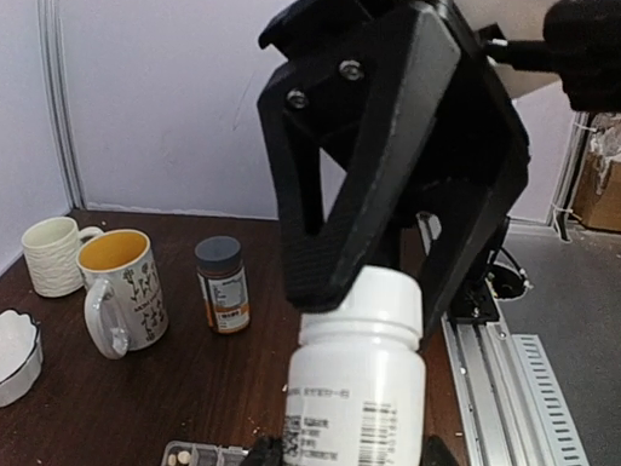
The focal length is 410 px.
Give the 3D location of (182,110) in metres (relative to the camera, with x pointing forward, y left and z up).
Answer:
(0.716, 0.241, 0.227)

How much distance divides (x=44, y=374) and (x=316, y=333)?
46.8 cm

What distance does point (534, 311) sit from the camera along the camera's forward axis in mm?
501

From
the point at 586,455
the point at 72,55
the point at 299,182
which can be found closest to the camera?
the point at 299,182

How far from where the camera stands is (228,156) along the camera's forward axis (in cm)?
75.0

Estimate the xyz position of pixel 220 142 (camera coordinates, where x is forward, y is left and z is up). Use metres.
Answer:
(0.737, 0.168, 0.169)

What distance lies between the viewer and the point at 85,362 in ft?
1.38

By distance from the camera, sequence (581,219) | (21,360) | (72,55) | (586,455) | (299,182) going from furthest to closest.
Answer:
(581,219)
(72,55)
(21,360)
(586,455)
(299,182)

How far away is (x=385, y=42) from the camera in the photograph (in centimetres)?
9.7

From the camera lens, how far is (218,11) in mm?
622

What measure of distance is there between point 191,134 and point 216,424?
21.35 inches

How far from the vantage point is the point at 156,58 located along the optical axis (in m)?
0.67

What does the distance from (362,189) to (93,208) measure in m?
0.90

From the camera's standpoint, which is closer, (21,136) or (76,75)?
(21,136)

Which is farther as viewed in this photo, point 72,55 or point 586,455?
point 72,55

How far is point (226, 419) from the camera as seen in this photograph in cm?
36.9

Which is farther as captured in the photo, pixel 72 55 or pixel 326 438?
pixel 72 55

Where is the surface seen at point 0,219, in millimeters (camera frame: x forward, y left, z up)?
(592, 559, 28)

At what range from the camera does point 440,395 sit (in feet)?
1.29

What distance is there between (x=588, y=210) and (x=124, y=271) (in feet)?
2.73

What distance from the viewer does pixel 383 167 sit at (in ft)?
0.29

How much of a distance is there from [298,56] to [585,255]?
715 millimetres

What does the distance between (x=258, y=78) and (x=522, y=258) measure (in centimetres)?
54.8
